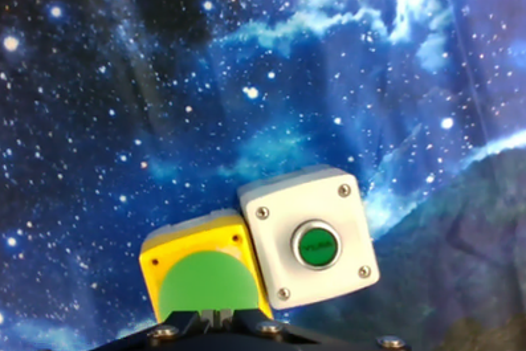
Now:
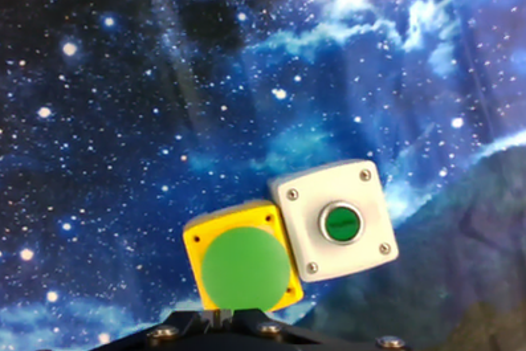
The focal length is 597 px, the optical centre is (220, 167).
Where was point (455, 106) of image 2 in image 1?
[445, 105]
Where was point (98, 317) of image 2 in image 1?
[48, 340]
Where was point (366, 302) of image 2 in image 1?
[343, 319]
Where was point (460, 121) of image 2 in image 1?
[450, 121]
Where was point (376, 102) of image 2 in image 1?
[359, 101]
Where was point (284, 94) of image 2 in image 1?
[256, 93]
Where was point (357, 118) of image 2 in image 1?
[337, 119]
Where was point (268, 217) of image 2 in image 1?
[235, 237]
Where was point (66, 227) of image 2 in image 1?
[11, 242]
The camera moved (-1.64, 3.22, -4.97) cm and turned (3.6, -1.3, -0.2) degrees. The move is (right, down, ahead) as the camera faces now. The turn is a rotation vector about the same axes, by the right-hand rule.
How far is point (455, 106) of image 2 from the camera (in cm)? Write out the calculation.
Same point in image 1: (445, 105)
Lens distortion: small
Corrected for the turn = (445, 105) rotated by (-3.6, 1.3, 0.2) degrees = (460, 143)
Shift in y = 143 − 106 = 37 px
Pixels from centre = 143 − 167 = -24 px
Depth = (focal length × move down − pixels from centre × move ahead) ÷ shift = (597 × 3.22 − (-24) × (-4.97)) ÷ 37 = (1922.34 − 119.28) ÷ 37 = 1803.06 ÷ 37 = 48.7 cm
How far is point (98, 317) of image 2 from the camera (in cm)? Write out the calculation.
Same point in image 1: (48, 340)
Lens distortion: small
Corrected for the turn = (48, 340) rotated by (-3.6, 1.3, 0.2) degrees = (59, 380)
Shift in y = 380 − 317 = 63 px
Pixels from centre = 380 − 167 = 213 px
Depth = (focal length × move down − pixels from centre × move ahead) ÷ shift = (597 × 3.22 − 213 × (-4.97)) ÷ 63 = (1922.34 − (-1058.61)) ÷ 63 = 2980.95 ÷ 63 = 47.3 cm
